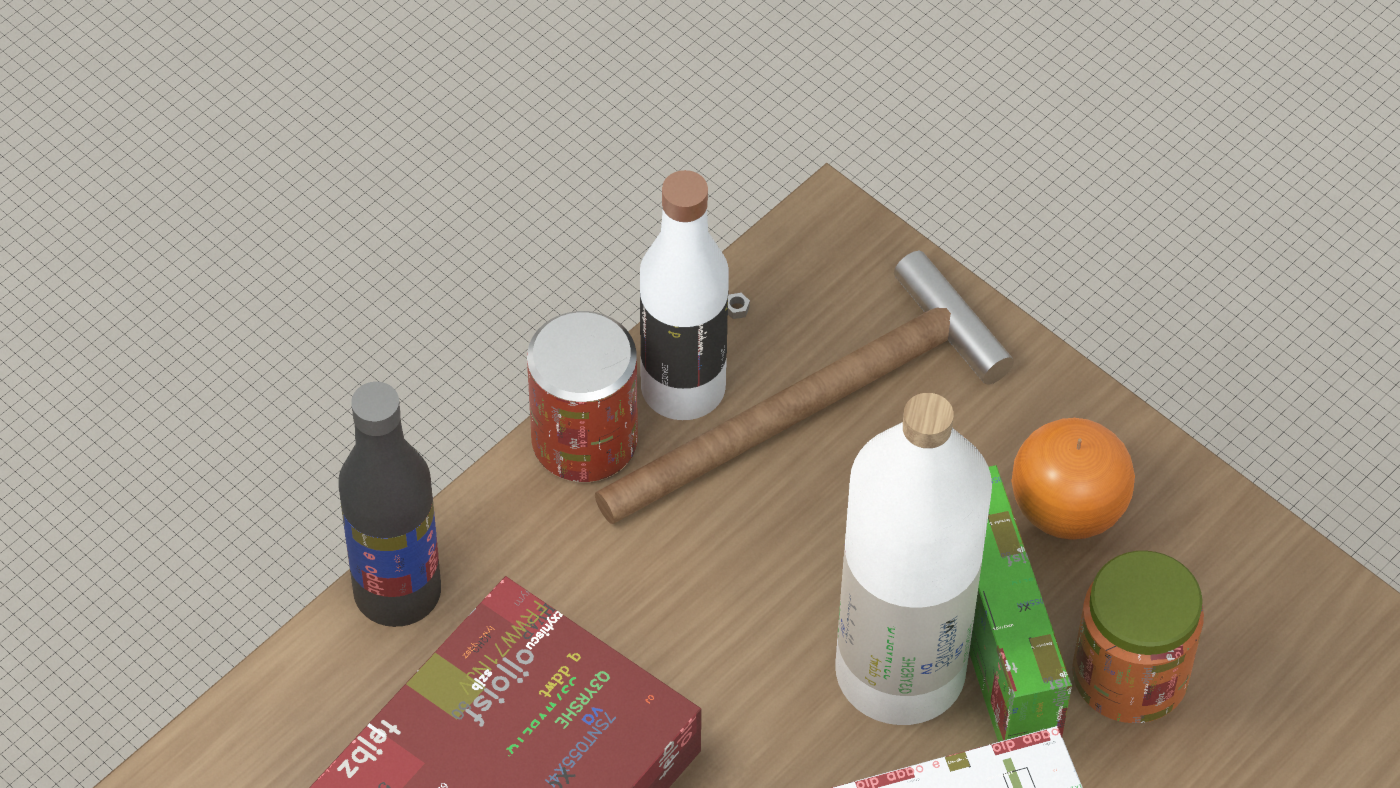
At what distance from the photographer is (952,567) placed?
228.8 cm

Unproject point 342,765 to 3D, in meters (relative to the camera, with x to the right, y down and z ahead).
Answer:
(-0.229, 0.238, 2.360)

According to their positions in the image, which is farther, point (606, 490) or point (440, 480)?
point (440, 480)

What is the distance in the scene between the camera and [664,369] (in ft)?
8.312

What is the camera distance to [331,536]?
342.0 cm

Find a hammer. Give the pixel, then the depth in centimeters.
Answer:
(823,388), 256.8 centimeters

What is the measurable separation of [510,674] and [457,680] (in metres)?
0.035

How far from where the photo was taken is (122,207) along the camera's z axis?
11.902ft

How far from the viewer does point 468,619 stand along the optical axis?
242.1 cm

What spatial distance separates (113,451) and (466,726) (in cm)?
117.6

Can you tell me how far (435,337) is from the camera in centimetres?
354.5

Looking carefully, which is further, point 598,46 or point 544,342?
point 598,46

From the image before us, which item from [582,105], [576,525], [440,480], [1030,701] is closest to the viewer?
[1030,701]

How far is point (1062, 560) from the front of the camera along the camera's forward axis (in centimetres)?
252.0

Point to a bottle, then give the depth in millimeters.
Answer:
[911, 566], 2279 millimeters

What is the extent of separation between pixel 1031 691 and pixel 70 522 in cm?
133.0

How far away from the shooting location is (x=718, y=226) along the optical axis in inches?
142.56

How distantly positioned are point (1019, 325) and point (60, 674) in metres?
1.117

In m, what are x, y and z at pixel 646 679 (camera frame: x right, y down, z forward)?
(-0.035, 0.186, 2.397)
